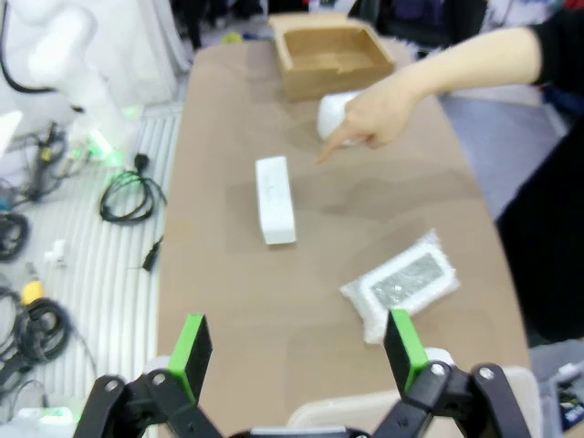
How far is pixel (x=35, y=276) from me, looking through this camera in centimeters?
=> 63.4
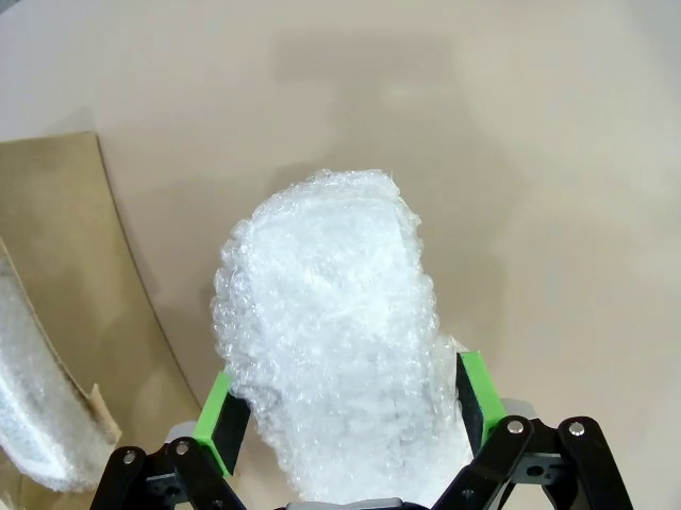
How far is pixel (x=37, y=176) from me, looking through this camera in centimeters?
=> 11.9
